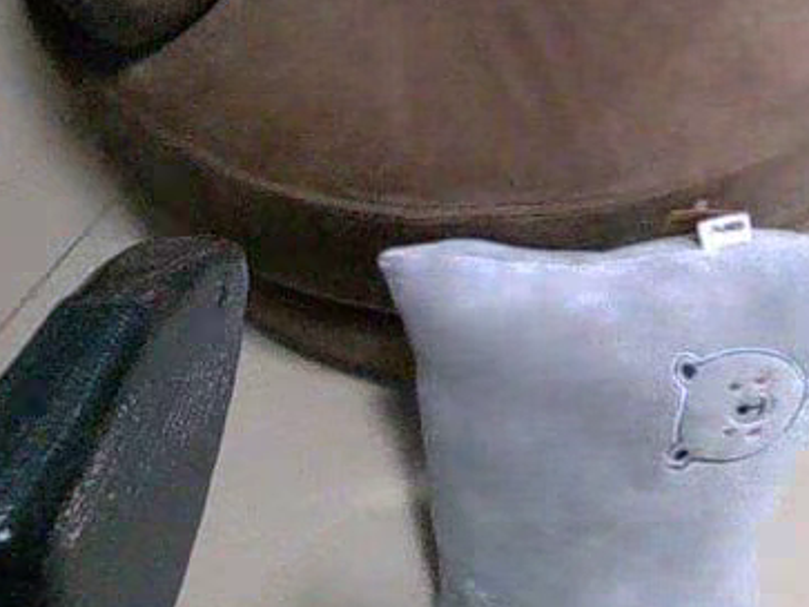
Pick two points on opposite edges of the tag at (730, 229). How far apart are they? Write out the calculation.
Physical size ≈ 3.0 cm
Opposite edges: (698, 239), (751, 223)
Size in pixels = √((751 − 698)² + (239 − 223)²) = 55 px
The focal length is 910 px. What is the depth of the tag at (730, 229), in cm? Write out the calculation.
Depth = focal length × physical size ÷ size in pixels = 910 × 3.0 ÷ 55 = 49.6 cm
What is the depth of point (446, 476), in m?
0.527
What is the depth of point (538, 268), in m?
0.485
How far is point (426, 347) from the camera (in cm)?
49.3
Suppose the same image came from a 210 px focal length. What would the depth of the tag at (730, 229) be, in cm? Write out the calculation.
Depth = focal length × physical size ÷ size in pixels = 210 × 3.0 ÷ 55 = 11.5 cm
